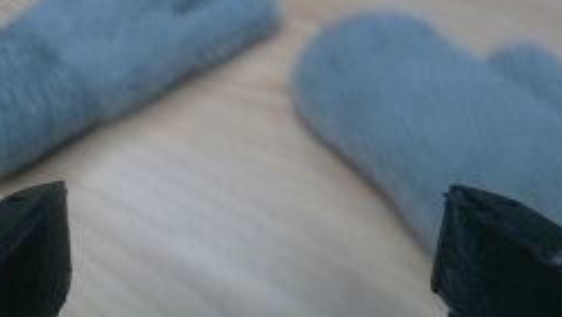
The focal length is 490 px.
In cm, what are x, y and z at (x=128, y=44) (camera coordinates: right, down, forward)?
(-7.2, -5.4, 22.7)

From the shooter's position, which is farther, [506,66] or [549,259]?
[506,66]

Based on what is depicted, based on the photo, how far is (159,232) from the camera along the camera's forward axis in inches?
7.60

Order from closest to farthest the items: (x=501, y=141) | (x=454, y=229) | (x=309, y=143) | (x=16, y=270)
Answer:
(x=16, y=270), (x=454, y=229), (x=501, y=141), (x=309, y=143)

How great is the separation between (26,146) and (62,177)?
23 mm

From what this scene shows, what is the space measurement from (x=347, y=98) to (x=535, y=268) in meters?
0.146

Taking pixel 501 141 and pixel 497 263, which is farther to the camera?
pixel 501 141

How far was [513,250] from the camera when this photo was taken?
8.0 cm

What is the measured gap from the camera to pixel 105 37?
22.8 cm

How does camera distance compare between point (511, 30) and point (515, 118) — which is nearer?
point (515, 118)

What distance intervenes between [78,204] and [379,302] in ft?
0.414

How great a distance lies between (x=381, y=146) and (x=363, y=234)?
35 mm

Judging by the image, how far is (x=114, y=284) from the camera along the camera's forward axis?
17.8 cm

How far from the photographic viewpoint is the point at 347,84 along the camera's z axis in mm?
219

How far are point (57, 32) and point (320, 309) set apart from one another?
0.569 feet

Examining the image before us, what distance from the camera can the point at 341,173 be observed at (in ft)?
0.713

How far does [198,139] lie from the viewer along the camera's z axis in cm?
22.4

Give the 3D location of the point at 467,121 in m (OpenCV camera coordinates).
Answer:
(0.069, -0.014, 0.200)

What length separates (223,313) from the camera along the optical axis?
17.4 cm

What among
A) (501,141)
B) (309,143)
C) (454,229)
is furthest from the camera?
(309,143)

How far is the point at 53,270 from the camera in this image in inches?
3.24

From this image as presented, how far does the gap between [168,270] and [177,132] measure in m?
0.070

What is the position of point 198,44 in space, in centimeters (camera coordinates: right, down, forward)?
(-4.2, -5.6, 24.4)
